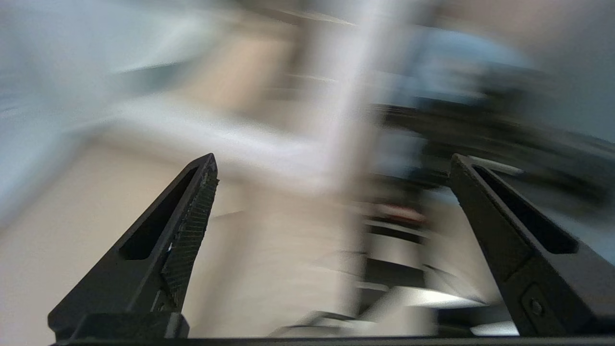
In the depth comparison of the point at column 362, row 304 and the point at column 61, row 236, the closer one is the point at column 61, row 236.
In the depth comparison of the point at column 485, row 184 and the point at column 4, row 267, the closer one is the point at column 485, row 184.
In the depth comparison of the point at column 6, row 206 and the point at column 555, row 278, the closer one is the point at column 555, row 278.
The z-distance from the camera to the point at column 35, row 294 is 35 centimeters.
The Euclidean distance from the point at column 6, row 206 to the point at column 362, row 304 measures 52 centimeters.
